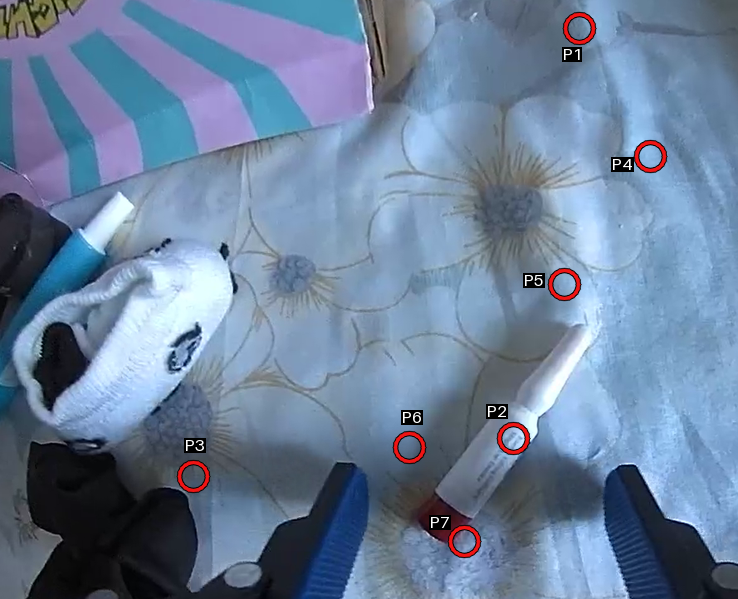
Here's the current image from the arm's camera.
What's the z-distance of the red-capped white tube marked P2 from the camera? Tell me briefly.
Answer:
About 11.6 cm from the camera.
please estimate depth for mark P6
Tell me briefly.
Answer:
Estimated at 13.2 cm.
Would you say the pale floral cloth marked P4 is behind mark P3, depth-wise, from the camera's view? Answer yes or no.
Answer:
No
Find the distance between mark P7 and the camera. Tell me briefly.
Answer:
It's 12.0 cm away.
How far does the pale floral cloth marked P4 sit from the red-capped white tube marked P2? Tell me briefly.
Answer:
It's about 9.2 cm.
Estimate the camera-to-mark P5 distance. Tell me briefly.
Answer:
Roughly 13.0 cm from the viewpoint.
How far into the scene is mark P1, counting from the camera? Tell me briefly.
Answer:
I'd estimate 15.1 cm.
